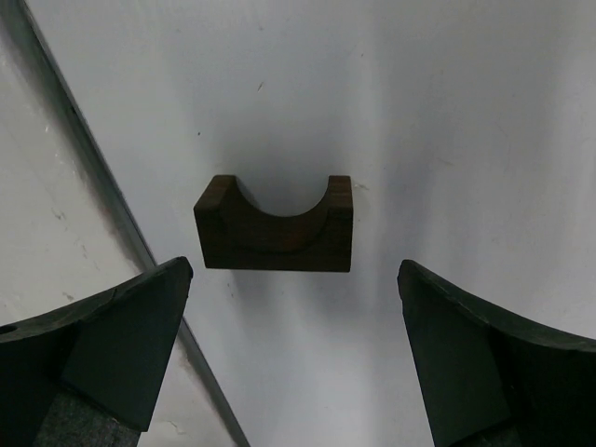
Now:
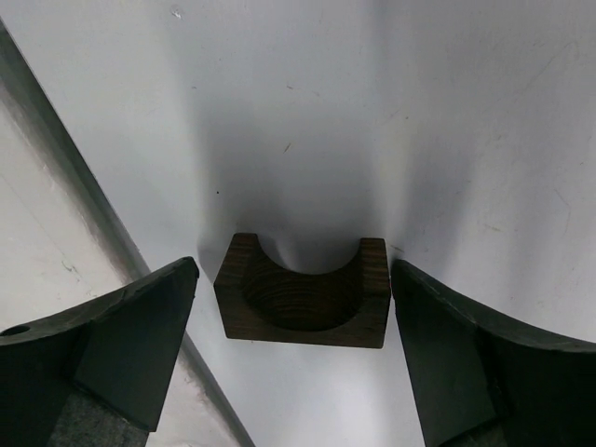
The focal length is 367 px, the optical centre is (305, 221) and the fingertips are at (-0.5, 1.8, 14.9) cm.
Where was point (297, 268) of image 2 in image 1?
[272, 211]
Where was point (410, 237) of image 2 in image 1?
[372, 172]
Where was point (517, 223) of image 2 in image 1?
[465, 156]
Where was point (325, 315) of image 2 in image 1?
[295, 240]
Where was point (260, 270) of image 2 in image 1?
[237, 206]
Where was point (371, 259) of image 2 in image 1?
[337, 188]
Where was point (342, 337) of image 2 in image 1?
[311, 260]
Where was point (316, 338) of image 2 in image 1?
[287, 263]
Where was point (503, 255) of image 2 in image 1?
[456, 189]
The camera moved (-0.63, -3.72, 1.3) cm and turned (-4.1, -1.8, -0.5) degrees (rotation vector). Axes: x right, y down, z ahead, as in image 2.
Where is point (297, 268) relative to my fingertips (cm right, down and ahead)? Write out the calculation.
In image 1: (272, 211)
Lens distortion: small
Corrected for the turn = (272, 211) rotated by (4.1, 1.8, 0.5) degrees = (284, 184)
Disparity in y = 184 - 268 = -84 px
Pixels from centre = 184 - 221 = -37 px
Depth = (focal length * move down - pixels from centre * move ahead) / disparity = (367 * (-3.72) - (-37) * 1.3) / (-84) = (-1365.24 - (-48.1)) / (-84) = -1317.14 / (-84) = 15.7 cm
Right of the camera = (x - centre x) * depth / focal length = (297 - 305) * 15.7 / 367 = -0.3 cm
Down from the camera = (y - centre y) * depth / focal length = (268 - 221) * 15.7 / 367 = 2.0 cm
Offset = (right, down, depth) - fingertips = (-0.3, 2.0, 15.7) - (-0.5, 1.8, 14.9) = (0.2, 0.2, 0.8) cm
Between the fingers? yes
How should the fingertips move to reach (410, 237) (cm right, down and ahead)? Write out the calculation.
In image 1: (372, 172)
Lens distortion: small
Corrected for the turn = (372, 172) rotated by (4.1, 1.8, 0.5) degrees = (385, 145)
Disparity in y = 145 - 237 = -92 px
Pixels from centre = 145 - 221 = -76 px
Depth = (focal length * move down - pixels from centre * move ahead) / disparity = (367 * (-3.72) - (-76) * 1.3) / (-92) = (-1365.24 - (-98.8)) / (-92) = -1266.44 / (-92) = 13.8 cm
Right of the camera = (x - centre x) * depth / focal length = (410 - 305) * 13.8 / 367 = 3.9 cm
Down from the camera = (y - centre y) * depth / focal length = (237 - 221) * 13.8 / 367 = 0.6 cm
Offset = (right, down, depth) - fingertips = (3.9, 0.6, 13.8) - (-0.5, 1.8, 14.9) = (4.4, -1.2, -1.1) cm
Between the fingers? maybe
